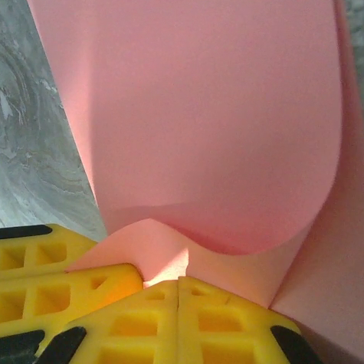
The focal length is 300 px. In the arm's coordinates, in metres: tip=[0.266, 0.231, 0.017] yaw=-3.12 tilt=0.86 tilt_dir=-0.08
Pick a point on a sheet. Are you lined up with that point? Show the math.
Sheet: at (212, 111)
Going straight down, the gripper lands at: (184, 289)
Error right in the image ≈ 0.011 m
Error up in the image ≈ 0.057 m
Image right, in the arm's axes = (cos(yaw), sin(yaw)) = (cos(-3.12), sin(-3.12)) = (-1.000, -0.022)
Image up, in the arm's axes = (-sin(yaw), cos(yaw)) = (0.022, -1.000)
Move = error right · image right + error up · image up = 0.011 · (-1.000, -0.022) + 0.057 · (0.022, -1.000) = (-0.010, -0.057) m
Goal = tip + move = (0.266, 0.231) + (-0.010, -0.057) = (0.256, 0.174) m
Length of the move = √((-0.010)² + (-0.057)²) = 0.058 m
Lined up (within 0.02 m)? 0.058 ≥ 0.02, so no
